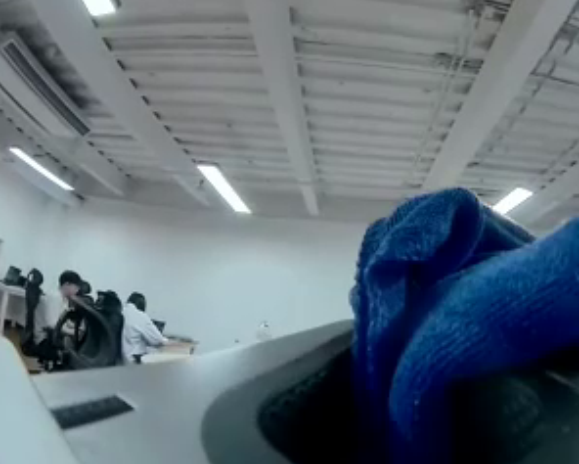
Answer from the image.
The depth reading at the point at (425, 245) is 0.08 meters.
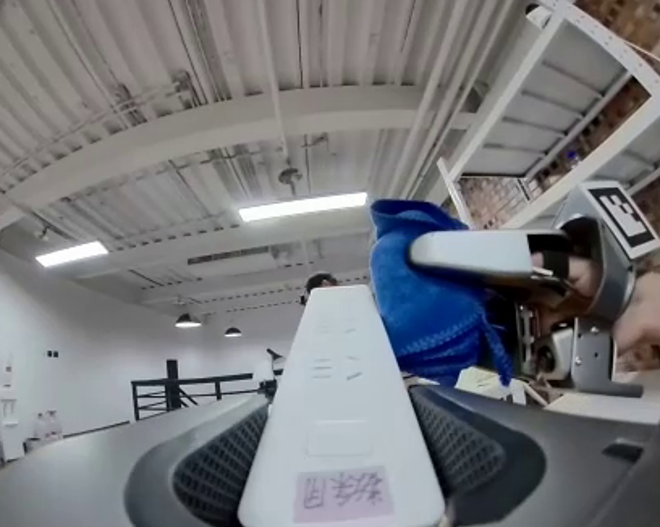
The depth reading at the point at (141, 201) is 2.27 meters.
